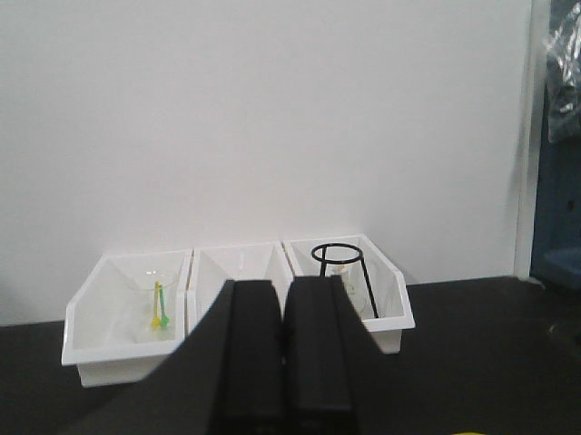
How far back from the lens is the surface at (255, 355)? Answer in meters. 0.088
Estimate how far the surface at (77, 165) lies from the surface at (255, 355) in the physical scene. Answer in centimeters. 73.5
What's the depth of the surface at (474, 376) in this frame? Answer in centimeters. 60.6
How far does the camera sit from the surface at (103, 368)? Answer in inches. 23.6
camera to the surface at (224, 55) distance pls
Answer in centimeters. 73.2
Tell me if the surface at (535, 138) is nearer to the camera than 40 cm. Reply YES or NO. NO
